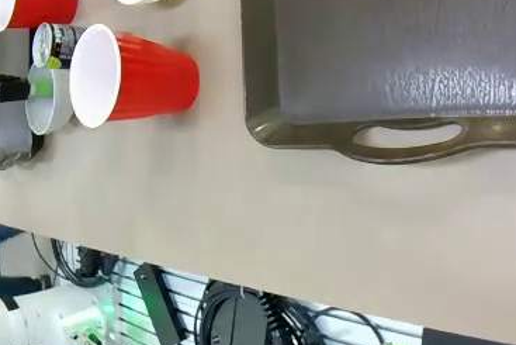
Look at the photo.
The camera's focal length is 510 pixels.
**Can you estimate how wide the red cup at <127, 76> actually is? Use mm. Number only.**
81

